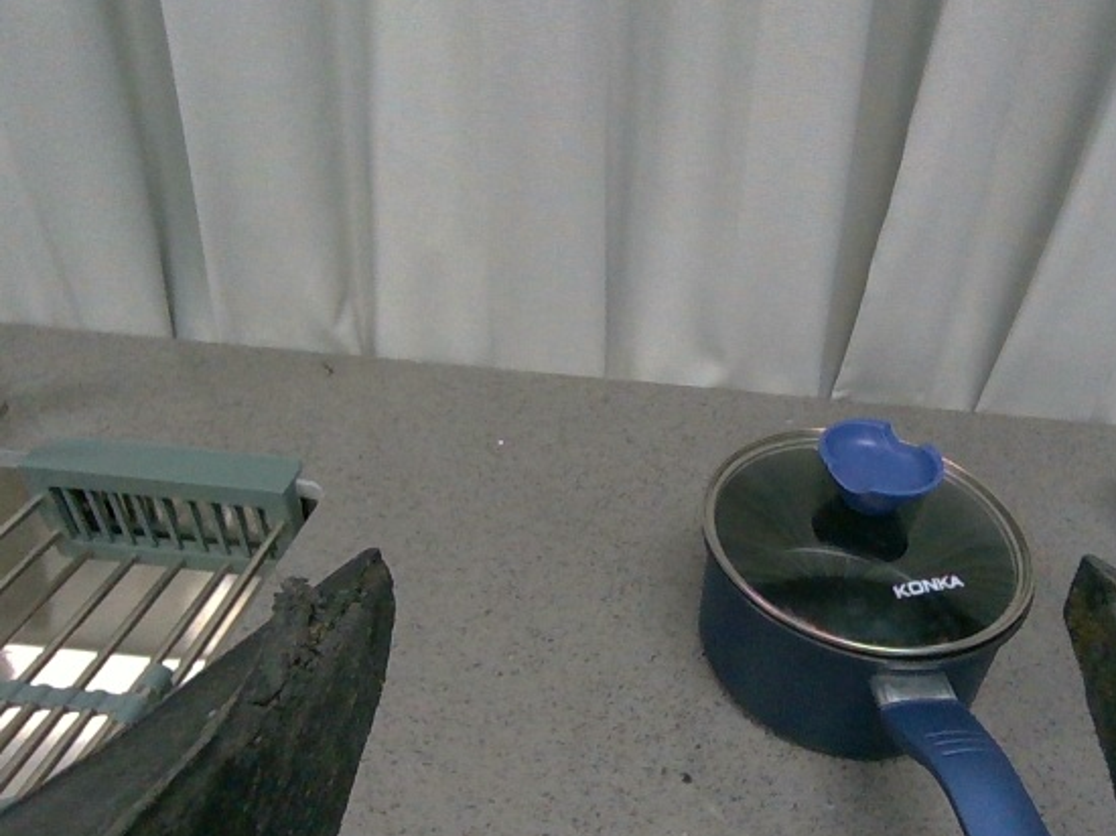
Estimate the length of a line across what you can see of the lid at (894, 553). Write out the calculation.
Physical size ≈ 16.6 cm
Endpoints: (705, 511), (1032, 585)
Size in pixels = √((1032 − 705)² + (585 − 511)²) = 335 px
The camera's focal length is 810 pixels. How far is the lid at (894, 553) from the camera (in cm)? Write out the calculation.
Distance from the camera = focal length × physical size ÷ size in pixels = 810 × 16.6 ÷ 335 = 40.1 cm
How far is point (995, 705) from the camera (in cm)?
44.5
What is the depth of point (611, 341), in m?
0.706
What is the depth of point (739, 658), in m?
0.405
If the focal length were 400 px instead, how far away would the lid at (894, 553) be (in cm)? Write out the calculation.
Distance from the camera = focal length × physical size ÷ size in pixels = 400 × 16.6 ÷ 335 = 19.8 cm
